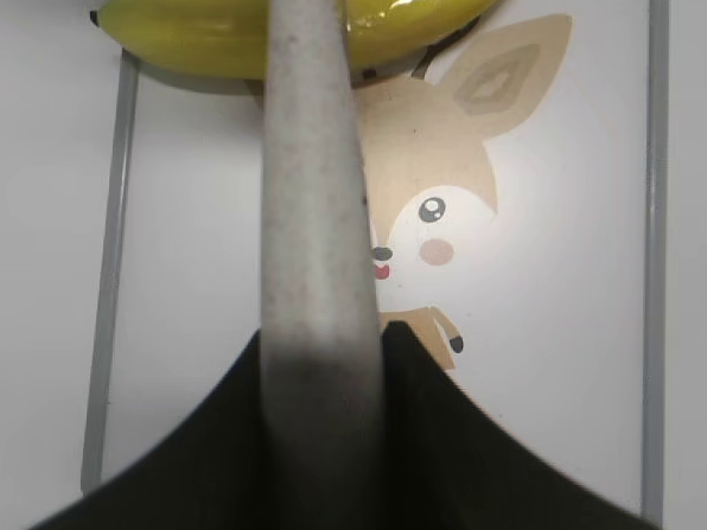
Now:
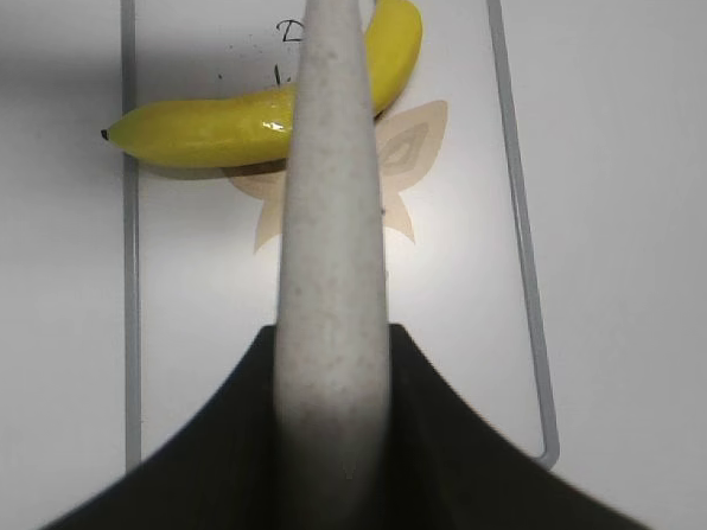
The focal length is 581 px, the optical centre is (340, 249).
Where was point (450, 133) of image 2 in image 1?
[569, 62]
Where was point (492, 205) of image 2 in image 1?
[617, 172]
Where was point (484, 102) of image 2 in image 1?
[626, 22]
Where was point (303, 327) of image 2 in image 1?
moved
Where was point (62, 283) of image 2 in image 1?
[27, 207]
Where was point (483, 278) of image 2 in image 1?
[587, 273]
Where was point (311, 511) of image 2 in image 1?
moved
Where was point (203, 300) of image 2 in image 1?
[200, 253]
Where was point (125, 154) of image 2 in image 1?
[123, 47]
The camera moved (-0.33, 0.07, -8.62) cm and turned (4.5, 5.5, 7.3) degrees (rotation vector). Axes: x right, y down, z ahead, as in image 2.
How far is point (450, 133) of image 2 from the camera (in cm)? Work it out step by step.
Same point in image 1: (569, 62)
Lens distortion: small
Corrected for the turn = (569, 62) rotated by (-4.5, -5.5, -7.3) degrees = (481, 93)
Disparity in y = 93 - 133 = -40 px
Pixels from centre = 93 - 249 = -156 px
Depth = (focal length * move down - pixels from centre * move ahead) / disparity = (581 * 0.07 - (-156) * (-8.62)) / (-40) = (40.67 - 1344.72) / (-40) = -1304.05 / (-40) = 32.6 cm
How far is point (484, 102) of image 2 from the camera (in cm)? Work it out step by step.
Same point in image 1: (626, 22)
Lens distortion: small
Corrected for the turn = (626, 22) rotated by (-4.5, -5.5, -7.3) degrees = (527, 52)
Disparity in y = 52 - 102 = -50 px
Pixels from centre = 52 - 249 = -197 px
Depth = (focal length * move down - pixels from centre * move ahead) / disparity = (581 * 0.07 - (-197) * (-8.62)) / (-50) = (40.67 - 1698.14) / (-50) = -1657.47 / (-50) = 33.1 cm
